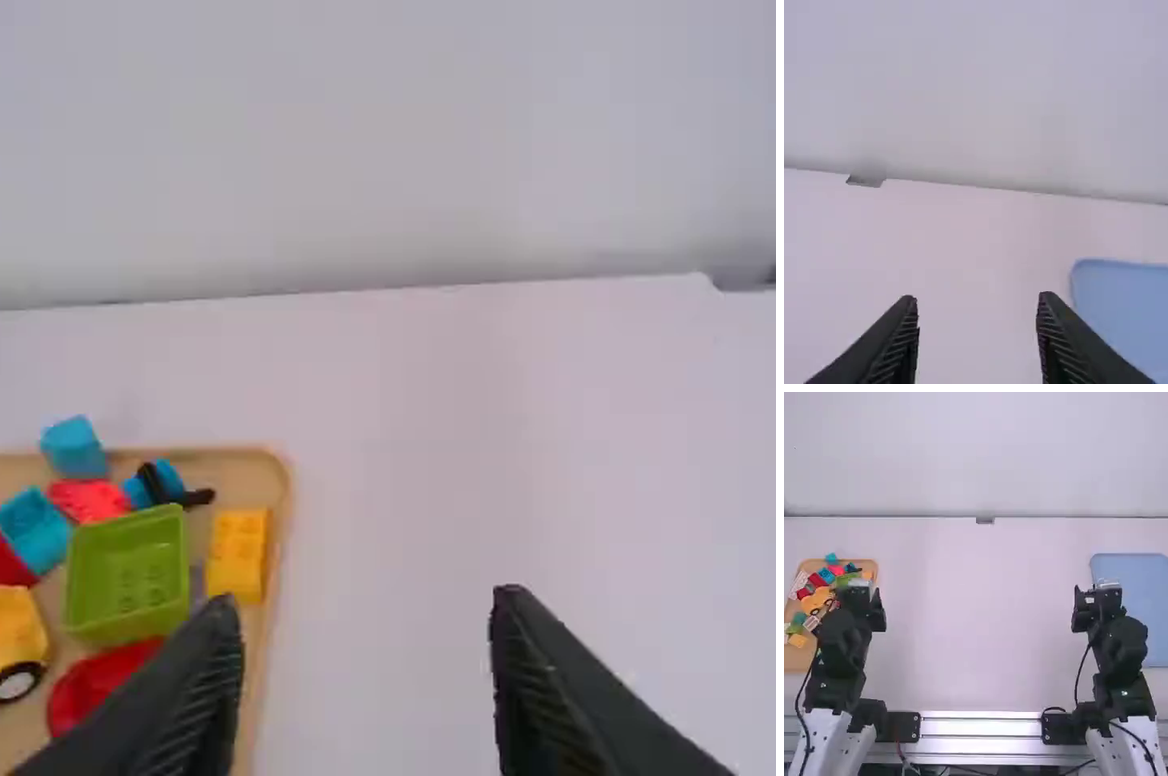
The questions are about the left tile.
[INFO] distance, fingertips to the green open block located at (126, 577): 28.7 centimetres
